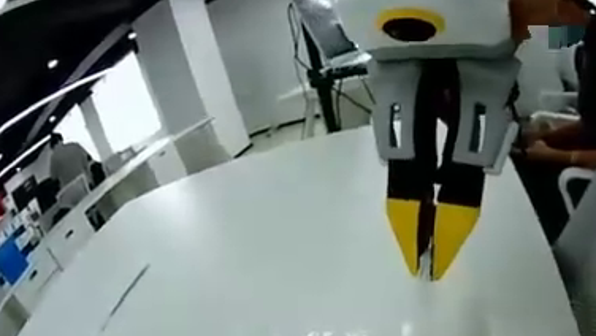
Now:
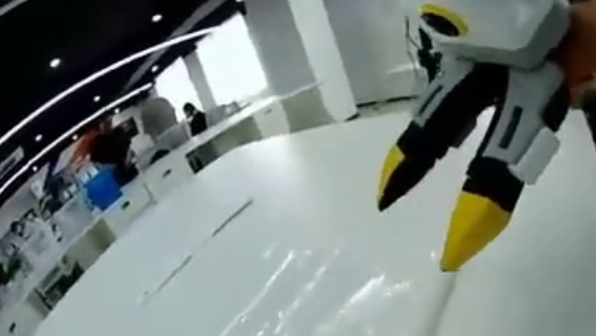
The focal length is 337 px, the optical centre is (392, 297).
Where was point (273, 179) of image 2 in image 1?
[172, 231]
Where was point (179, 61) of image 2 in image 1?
[76, 108]
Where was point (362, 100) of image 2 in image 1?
[254, 129]
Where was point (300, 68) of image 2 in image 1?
[192, 105]
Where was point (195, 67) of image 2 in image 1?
[91, 114]
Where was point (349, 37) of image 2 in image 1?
[238, 66]
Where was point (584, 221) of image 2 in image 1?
[515, 229]
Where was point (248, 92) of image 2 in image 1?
[142, 135]
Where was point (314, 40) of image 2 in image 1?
[204, 73]
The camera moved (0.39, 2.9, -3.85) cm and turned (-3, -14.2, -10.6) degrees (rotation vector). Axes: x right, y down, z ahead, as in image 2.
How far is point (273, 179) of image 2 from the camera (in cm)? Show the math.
In image 1: (172, 231)
Lens distortion: too large to triangulate
Estimated depth ≈ 63.5 cm
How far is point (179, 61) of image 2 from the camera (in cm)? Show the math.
In image 1: (76, 108)
Lens distortion: too large to triangulate
Estimated depth ≈ 380.4 cm
